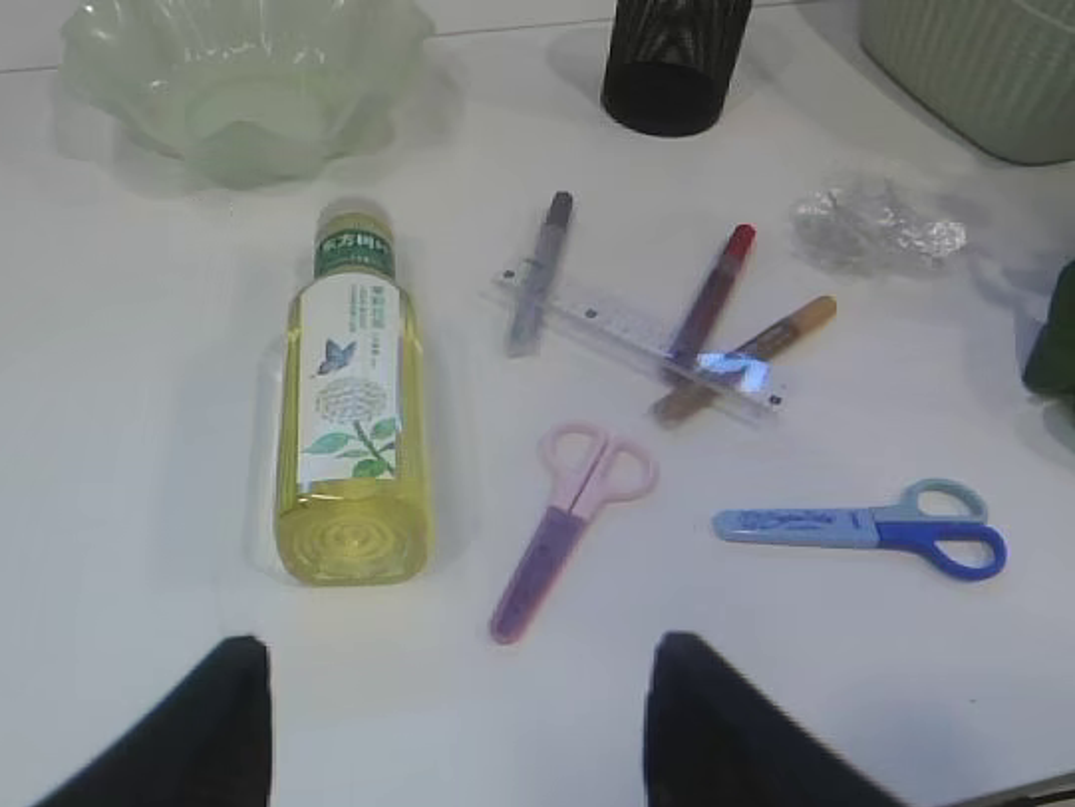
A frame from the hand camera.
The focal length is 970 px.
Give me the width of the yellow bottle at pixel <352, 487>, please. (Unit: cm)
approximately 5.7 cm

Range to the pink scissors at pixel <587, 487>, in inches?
approximately 17.4 in

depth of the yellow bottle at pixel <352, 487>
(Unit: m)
approximately 0.365 m

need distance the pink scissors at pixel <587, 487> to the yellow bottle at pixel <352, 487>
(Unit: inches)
approximately 5.0 in

